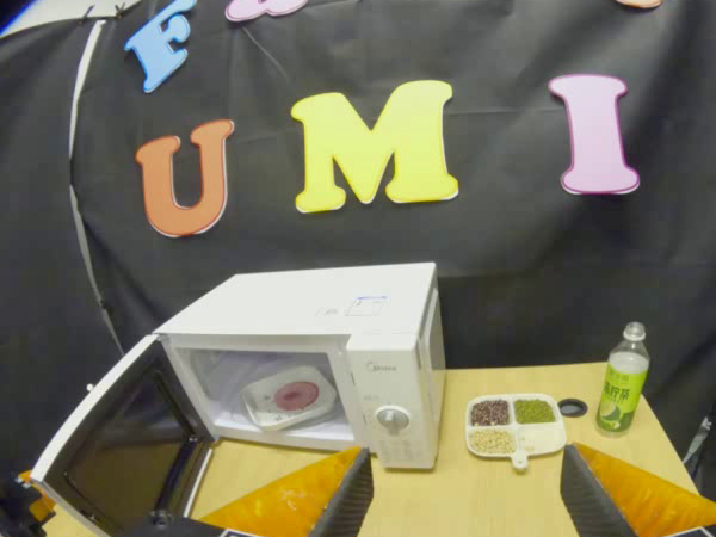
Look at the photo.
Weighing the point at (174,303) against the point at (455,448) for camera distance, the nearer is the point at (455,448).
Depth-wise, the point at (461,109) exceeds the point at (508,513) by 364 mm.
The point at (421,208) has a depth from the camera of 795 mm.
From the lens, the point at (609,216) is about 655 mm away.
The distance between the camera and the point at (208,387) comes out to 602 mm.
